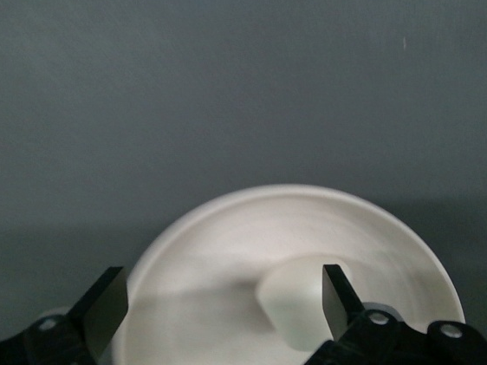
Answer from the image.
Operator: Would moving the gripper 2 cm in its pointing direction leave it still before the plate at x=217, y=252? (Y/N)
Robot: Y.
